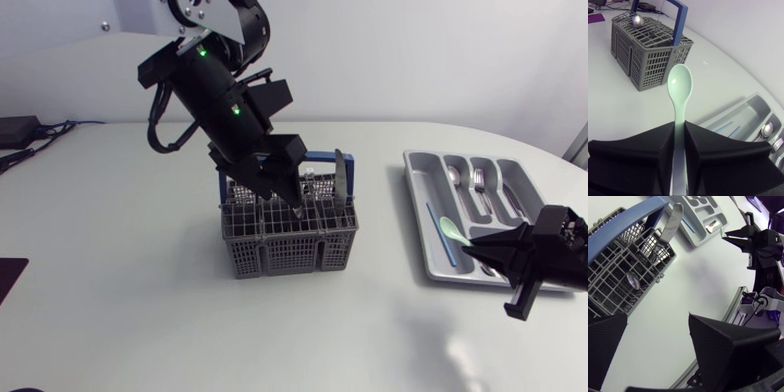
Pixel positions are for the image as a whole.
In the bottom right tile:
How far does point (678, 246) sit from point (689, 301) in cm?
17.3

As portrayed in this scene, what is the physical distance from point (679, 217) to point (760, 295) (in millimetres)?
413

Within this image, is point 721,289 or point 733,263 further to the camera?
point 733,263

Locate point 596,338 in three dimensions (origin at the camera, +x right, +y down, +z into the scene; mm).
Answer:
(-49, 26, 53)

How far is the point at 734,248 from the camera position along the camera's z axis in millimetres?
531

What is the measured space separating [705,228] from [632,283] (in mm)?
348

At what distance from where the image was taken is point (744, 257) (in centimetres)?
57.8

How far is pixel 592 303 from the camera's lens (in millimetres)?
142

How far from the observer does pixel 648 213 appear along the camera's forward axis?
0.099m

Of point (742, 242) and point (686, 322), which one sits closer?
point (742, 242)

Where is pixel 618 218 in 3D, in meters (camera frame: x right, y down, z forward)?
(-0.055, -0.064, 0.078)

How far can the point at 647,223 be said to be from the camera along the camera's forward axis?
0.560ft

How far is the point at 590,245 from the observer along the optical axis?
2.58 inches

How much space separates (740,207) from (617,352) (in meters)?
1.081

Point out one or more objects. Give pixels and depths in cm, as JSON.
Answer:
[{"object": "metal spoon", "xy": [632, 279], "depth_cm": 15.6}]

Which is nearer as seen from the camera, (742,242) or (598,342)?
(598,342)

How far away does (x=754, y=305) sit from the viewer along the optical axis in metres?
0.417

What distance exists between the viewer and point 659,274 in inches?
7.77
